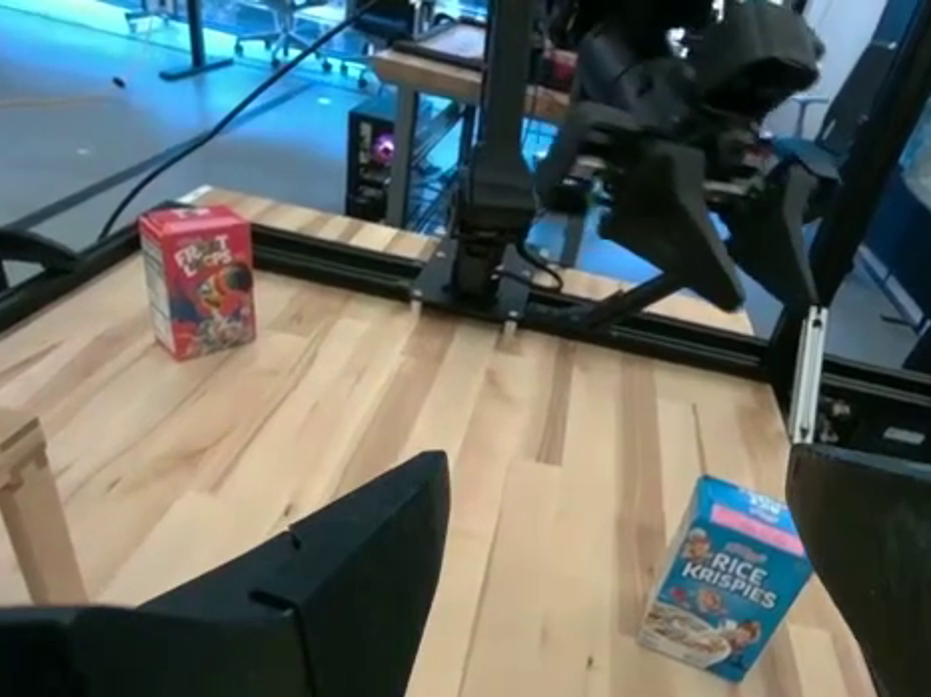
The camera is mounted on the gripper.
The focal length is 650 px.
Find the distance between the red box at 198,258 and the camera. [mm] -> About 541 millimetres
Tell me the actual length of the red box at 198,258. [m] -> About 0.130 metres
